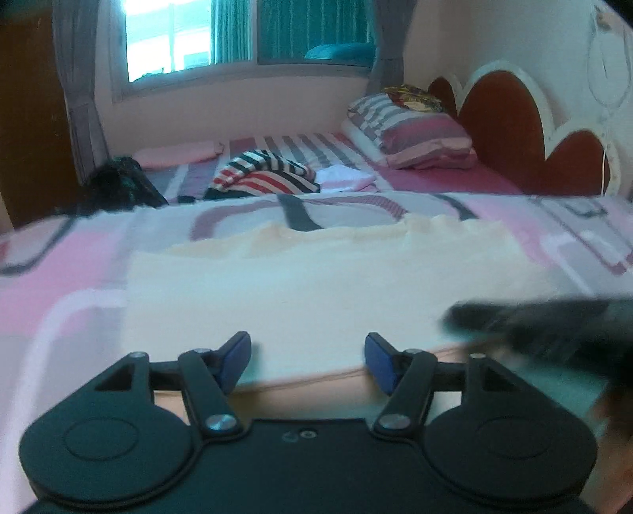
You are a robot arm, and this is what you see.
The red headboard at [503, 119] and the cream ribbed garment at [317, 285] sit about 151.4 cm from each other.
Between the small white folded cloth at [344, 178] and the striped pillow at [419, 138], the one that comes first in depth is the small white folded cloth.
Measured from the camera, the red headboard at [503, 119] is 111.5 cm away.
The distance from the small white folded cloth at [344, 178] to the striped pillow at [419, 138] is 48.9 cm.
